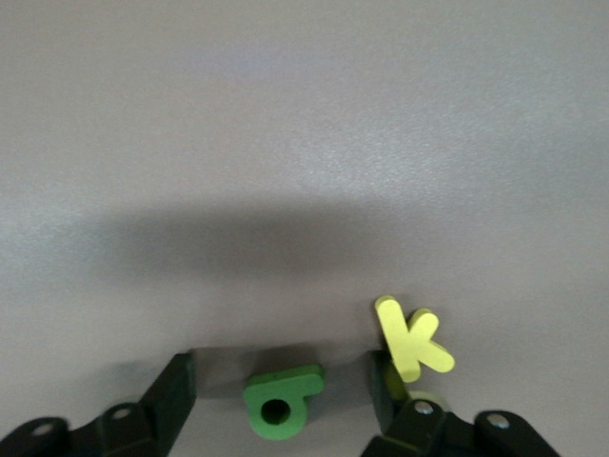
Input: If this image were shown on a transparent display and viewed from its front, is the green letter located at (281, 402) to the left or right of the yellow letter located at (414, 341)?
Output: left
Input: After a 180-degree roll of the camera about its lens axis, is the yellow letter located at (414, 341) pictured to the right or left of the green letter located at (281, 402)?
Output: left
